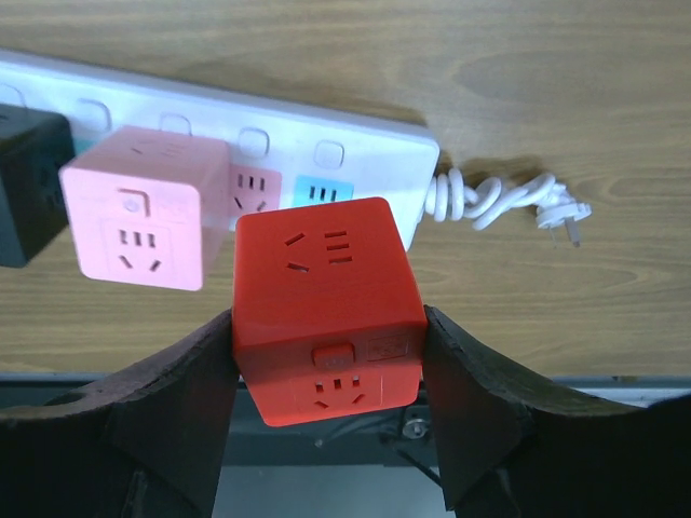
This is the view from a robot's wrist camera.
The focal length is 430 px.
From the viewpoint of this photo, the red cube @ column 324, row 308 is 129 millimetres away.
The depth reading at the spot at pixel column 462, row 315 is 352 millimetres.
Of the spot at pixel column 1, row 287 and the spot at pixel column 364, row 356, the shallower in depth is the spot at pixel column 364, row 356.
